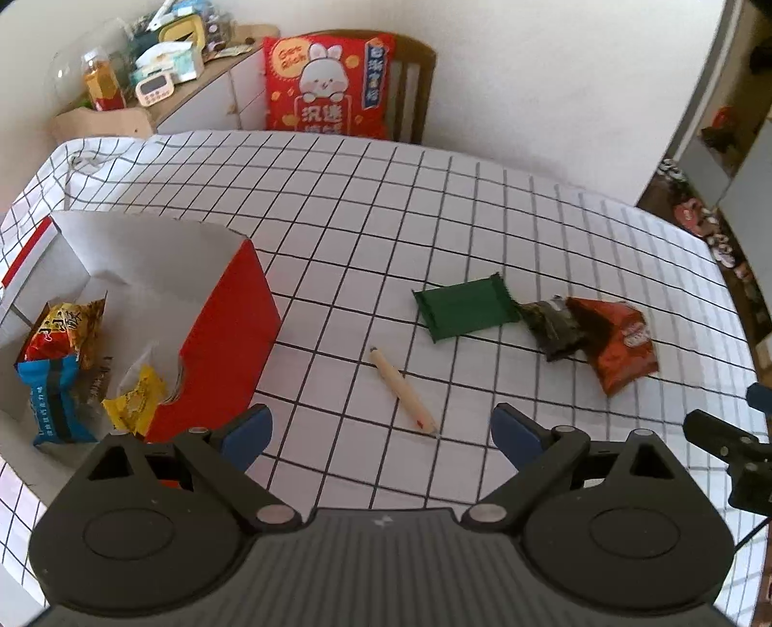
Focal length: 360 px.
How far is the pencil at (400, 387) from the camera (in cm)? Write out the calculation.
Actual size: about 8.7 cm
Edges: (371, 348), (435, 436)
Apparent size = sqrt((435 - 371)^2 + (436 - 348)^2) = 109 px
Distance = focal length * actual size / apparent size = 360 * 8.7 / 109 = 28.7 cm
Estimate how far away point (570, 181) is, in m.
1.043
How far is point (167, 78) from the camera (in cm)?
50.7
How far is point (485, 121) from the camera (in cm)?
95.0
